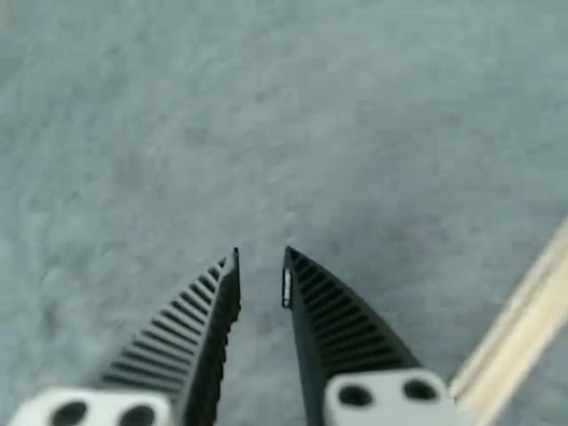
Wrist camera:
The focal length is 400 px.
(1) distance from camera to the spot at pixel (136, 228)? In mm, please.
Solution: 212 mm
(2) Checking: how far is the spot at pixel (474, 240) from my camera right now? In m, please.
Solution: 0.246 m
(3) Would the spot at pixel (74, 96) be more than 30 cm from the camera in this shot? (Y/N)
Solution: N
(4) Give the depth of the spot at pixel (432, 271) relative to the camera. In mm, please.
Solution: 236 mm
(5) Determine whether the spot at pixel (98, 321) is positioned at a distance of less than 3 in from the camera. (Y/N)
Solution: N
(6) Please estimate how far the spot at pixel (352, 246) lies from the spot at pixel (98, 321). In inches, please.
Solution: 5.5 in
